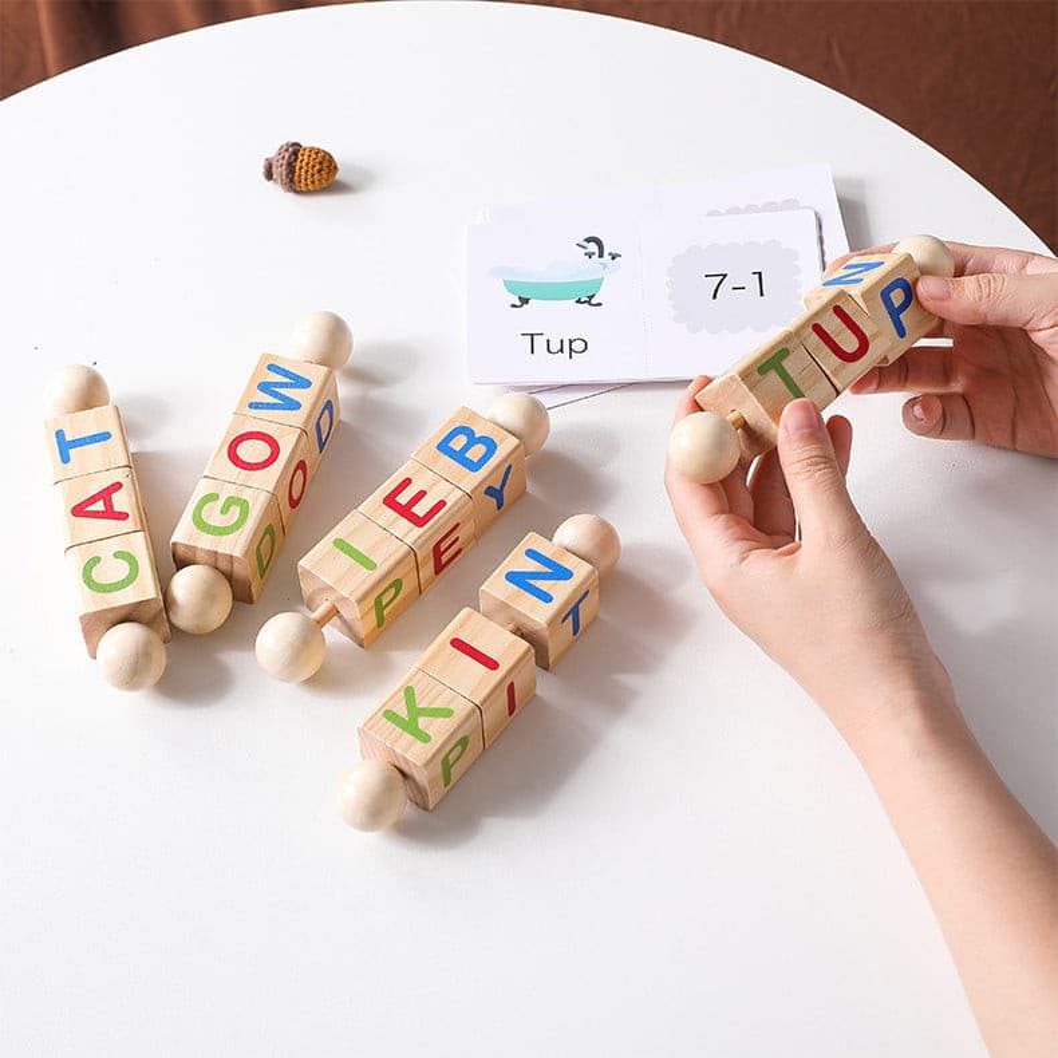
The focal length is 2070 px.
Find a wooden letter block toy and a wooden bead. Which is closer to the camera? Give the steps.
Wooden letter block toy: at (257, 476), depth ≈ 67.9 cm
Wooden bead: at (371, 796), depth ≈ 61.3 cm
Depths: 61.3 < 67.9
Closer: wooden bead
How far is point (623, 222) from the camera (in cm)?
78.5
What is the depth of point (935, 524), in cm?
69.5
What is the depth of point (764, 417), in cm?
65.9
